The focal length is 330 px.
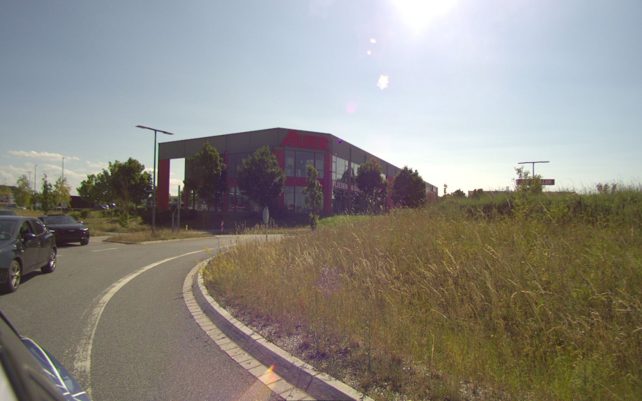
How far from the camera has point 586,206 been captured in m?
7.82

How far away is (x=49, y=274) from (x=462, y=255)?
9.57m

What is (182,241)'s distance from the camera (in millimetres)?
20577

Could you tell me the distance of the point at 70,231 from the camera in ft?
57.6

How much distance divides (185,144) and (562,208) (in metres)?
50.8

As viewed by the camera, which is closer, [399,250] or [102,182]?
[399,250]

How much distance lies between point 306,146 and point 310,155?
1083 centimetres

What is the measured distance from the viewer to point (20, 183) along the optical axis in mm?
59519

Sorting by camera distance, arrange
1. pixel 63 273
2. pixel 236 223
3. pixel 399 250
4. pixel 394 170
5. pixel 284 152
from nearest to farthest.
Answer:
pixel 399 250, pixel 63 273, pixel 236 223, pixel 284 152, pixel 394 170

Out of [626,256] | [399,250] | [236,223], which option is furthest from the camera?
[236,223]

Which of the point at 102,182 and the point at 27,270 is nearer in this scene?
the point at 27,270

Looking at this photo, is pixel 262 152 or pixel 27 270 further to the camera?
pixel 262 152

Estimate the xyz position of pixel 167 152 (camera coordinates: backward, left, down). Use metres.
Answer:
(-52.48, 23.45, -7.17)

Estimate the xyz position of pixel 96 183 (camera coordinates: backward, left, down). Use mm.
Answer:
(-44993, 29672, -2049)

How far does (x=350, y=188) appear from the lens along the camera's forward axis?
5205 cm

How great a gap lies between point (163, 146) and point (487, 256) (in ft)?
181

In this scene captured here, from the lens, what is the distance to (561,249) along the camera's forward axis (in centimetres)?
556

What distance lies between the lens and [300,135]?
43.8 metres

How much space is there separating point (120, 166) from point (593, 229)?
159ft

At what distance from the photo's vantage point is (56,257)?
29.7 feet

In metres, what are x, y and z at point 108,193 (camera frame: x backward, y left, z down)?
(-46.04, 28.63, -0.83)

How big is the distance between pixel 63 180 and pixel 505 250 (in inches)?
3129

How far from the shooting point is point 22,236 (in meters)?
7.10
